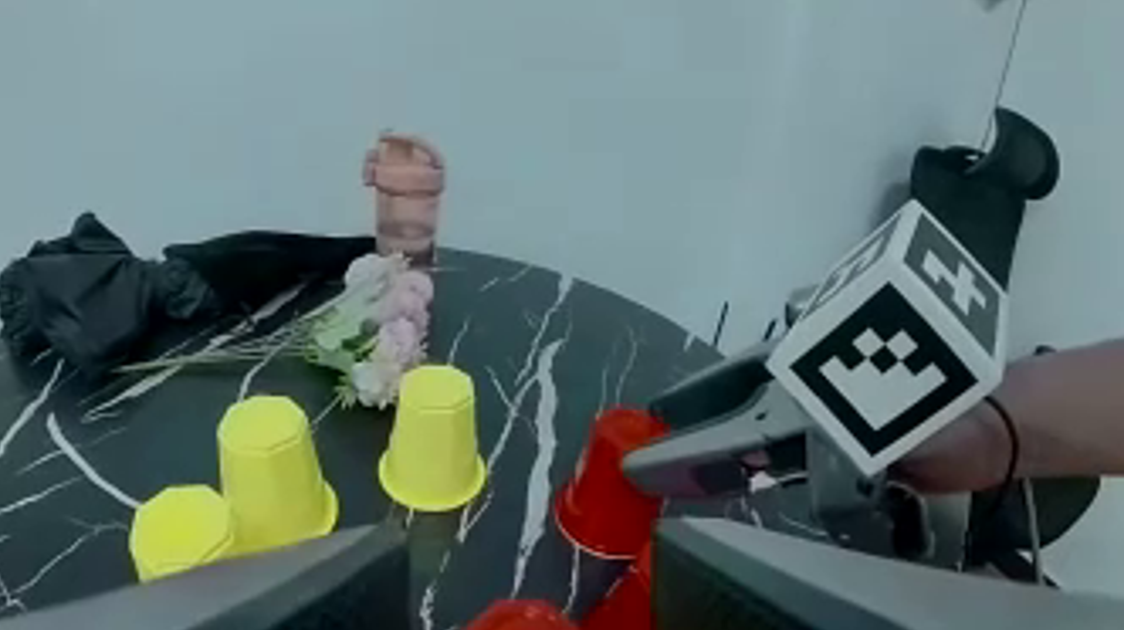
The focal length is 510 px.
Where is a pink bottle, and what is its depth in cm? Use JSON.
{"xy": [404, 171], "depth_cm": 57.1}
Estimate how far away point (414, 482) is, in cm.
31.4
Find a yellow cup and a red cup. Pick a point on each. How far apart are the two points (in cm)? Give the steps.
Yellow cup: at (428, 472), depth: about 31.2 cm
Red cup: at (600, 513), depth: about 29.4 cm
Difference in the image plane: about 11.0 cm
Depth difference = 31.2 - 29.4 = 1.8 cm
Distance = sqrt(difference in the image plane^2 + depth difference^2) = sqrt(11.0^2 + 1.8^2) = 11.1 cm
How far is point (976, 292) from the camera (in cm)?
16.4
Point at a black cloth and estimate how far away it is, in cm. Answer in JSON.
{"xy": [82, 296], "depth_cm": 36.1}
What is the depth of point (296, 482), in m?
0.26
